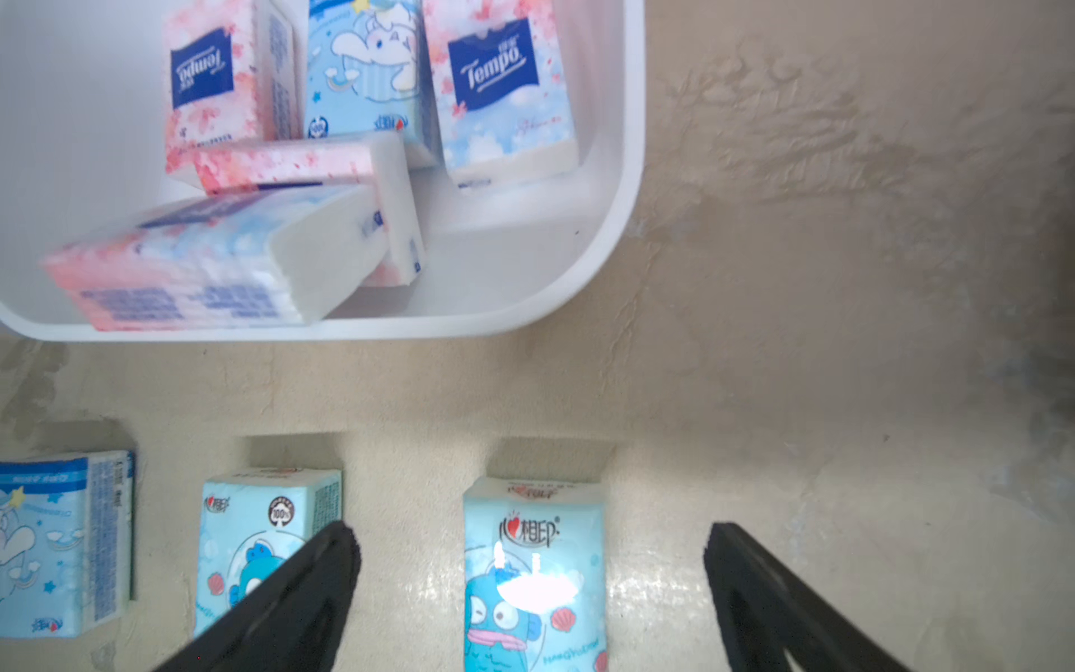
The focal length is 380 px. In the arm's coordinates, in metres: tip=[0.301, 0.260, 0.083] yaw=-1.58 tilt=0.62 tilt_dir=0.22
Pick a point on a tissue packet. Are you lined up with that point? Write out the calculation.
Tissue packet: at (535, 526)
Going straight down, the gripper lands at: (553, 497)
Offset right in the picture: about -0.006 m
Offset up in the picture: about -0.009 m
Picture right, in the arm's axes = (cos(yaw), sin(yaw)) = (cos(-1.58), sin(-1.58)) = (-0.009, -1.000)
Picture up, in the arm's axes = (-sin(yaw), cos(yaw)) = (1.000, -0.009)
Move = offset right * picture right + offset up * picture up = -0.006 * (-0.009, -1.000) + (-0.009) * (1.000, -0.009) = (-0.009, 0.006) m
New position = tip + move = (0.301, 0.260) + (-0.009, 0.006) = (0.292, 0.266) m
Length of the move = sqrt((-0.009)^2 + 0.006^2) = 0.011 m
Lined up (within 0.02 m)? 0.011 < 0.02, so yes
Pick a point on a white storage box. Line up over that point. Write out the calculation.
White storage box: at (517, 243)
Going straight down, the gripper lands at: (553, 497)
Offset right in the picture: about -0.019 m
Offset up in the picture: about 0.097 m
Picture right, in the arm's axes = (cos(yaw), sin(yaw)) = (cos(-1.58), sin(-1.58)) = (-0.009, -1.000)
Picture up, in the arm's axes = (-sin(yaw), cos(yaw)) = (1.000, -0.009)
Move = offset right * picture right + offset up * picture up = -0.019 * (-0.009, -1.000) + 0.097 * (1.000, -0.009) = (0.097, 0.018) m
New position = tip + move = (0.301, 0.260) + (0.097, 0.018) = (0.398, 0.278) m
Length of the move = sqrt(0.097^2 + 0.018^2) = 0.099 m
Lined up before moving (within 0.02 m)? 0.099 >= 0.02, so no
